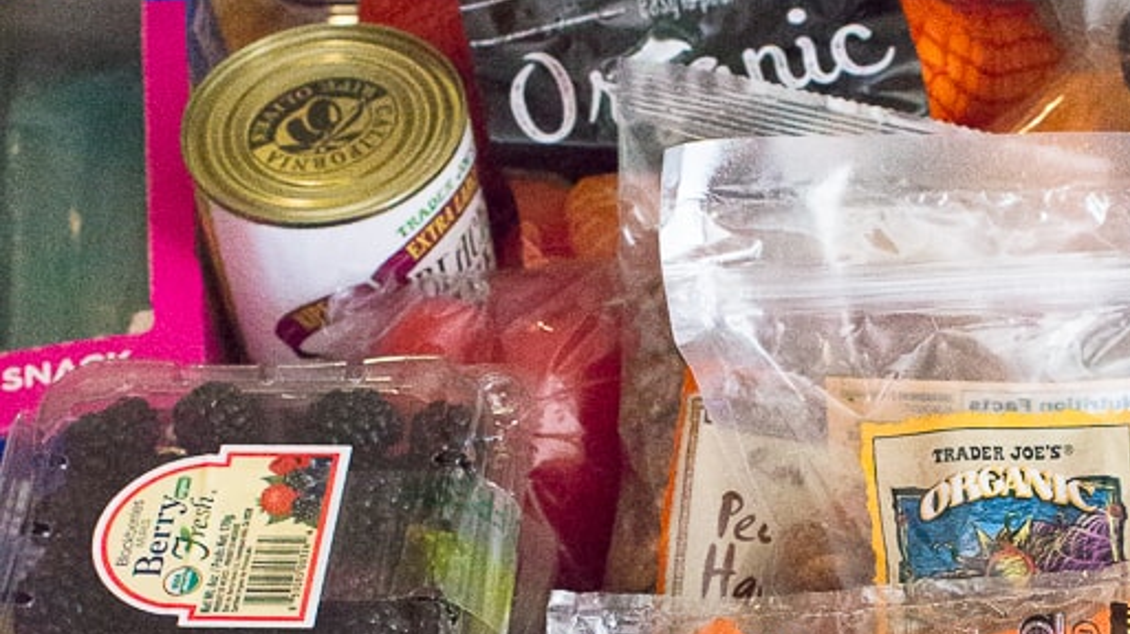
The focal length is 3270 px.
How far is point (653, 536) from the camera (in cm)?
99.2
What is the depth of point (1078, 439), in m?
0.951
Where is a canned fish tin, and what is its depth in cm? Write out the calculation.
Location: (331, 175)
Endpoints: (238, 335), (413, 38)
Apparent size = √((413 - 238)² + (335 - 38)²) = 345 px
Real size ≈ 10.5 cm
Distance = focal length × real size / apparent size = 3270 × 10.5 / 345 = 99.5 cm
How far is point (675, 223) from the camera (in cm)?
97.8
